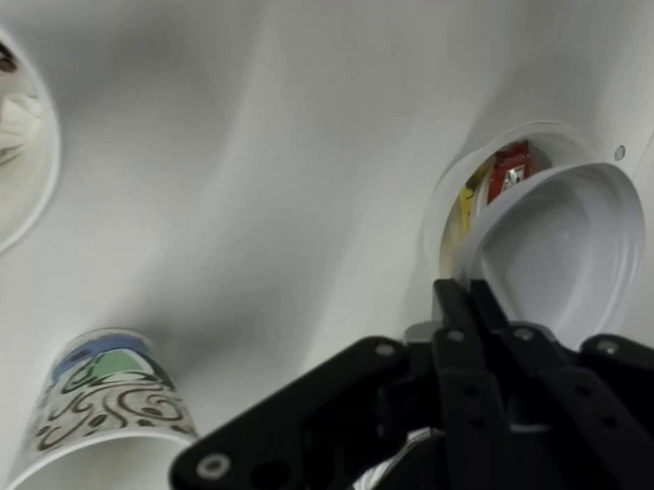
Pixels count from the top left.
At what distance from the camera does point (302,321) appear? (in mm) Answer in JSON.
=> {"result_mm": 360}
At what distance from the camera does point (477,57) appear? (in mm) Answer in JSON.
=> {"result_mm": 341}
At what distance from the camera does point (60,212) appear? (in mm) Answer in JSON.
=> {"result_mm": 278}
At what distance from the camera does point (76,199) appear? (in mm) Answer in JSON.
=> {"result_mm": 278}
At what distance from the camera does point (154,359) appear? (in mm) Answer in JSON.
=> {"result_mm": 298}
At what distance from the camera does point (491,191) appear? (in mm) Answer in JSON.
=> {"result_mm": 331}
